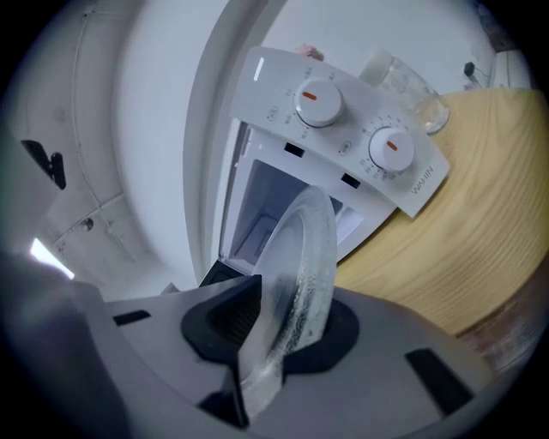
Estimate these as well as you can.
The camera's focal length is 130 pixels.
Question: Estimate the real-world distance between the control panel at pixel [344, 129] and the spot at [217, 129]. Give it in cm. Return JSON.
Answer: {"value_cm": 74}

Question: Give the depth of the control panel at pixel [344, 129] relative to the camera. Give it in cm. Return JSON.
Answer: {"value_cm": 9}

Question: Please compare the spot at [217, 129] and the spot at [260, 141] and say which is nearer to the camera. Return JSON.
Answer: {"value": "spot at [260, 141]"}

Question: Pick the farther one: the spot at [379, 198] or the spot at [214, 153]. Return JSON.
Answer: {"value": "spot at [214, 153]"}

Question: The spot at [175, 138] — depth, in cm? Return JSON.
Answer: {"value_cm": 53}

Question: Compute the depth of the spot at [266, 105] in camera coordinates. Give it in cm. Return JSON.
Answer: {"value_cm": 10}

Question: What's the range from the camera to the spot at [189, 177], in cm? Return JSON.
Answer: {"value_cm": 70}

